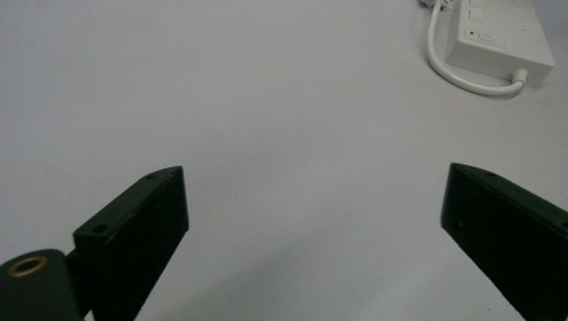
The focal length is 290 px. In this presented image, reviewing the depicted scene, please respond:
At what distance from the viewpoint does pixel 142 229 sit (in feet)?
0.229

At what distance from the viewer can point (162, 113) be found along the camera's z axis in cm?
21.4

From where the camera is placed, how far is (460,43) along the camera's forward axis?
275 millimetres

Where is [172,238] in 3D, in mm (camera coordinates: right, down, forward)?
(-33, 23, 85)

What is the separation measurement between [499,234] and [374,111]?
172 mm

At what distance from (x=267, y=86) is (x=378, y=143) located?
0.103 m

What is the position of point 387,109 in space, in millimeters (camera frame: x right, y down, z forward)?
(84, -42, 237)

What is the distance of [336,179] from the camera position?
18.6 centimetres

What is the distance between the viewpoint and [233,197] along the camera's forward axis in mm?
171

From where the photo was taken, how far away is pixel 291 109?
0.745 feet

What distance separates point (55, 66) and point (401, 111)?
28.8 centimetres

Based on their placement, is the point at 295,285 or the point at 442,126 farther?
the point at 442,126

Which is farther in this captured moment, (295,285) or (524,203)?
(295,285)

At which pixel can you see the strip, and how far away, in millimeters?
[499,40], 282 millimeters

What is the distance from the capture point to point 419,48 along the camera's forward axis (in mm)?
309

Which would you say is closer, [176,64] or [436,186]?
[436,186]

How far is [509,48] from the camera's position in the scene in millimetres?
272

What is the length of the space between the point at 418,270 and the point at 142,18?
34.1 centimetres
